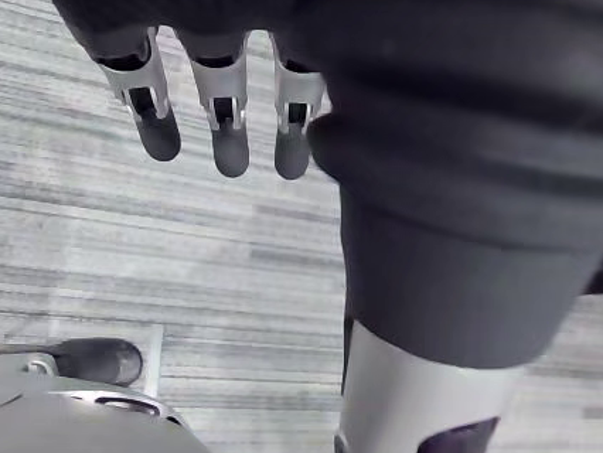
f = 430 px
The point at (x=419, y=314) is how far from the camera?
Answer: About 2.4 inches from the camera.
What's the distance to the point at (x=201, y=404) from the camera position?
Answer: 24.1 inches.
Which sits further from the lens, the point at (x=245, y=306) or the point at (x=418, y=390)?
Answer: the point at (x=245, y=306)
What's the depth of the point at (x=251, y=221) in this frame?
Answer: That's 27.0 inches.
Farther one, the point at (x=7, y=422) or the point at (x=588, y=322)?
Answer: Probably the point at (x=588, y=322).
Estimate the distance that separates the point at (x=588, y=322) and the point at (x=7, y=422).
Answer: It comes to 42.1 inches.
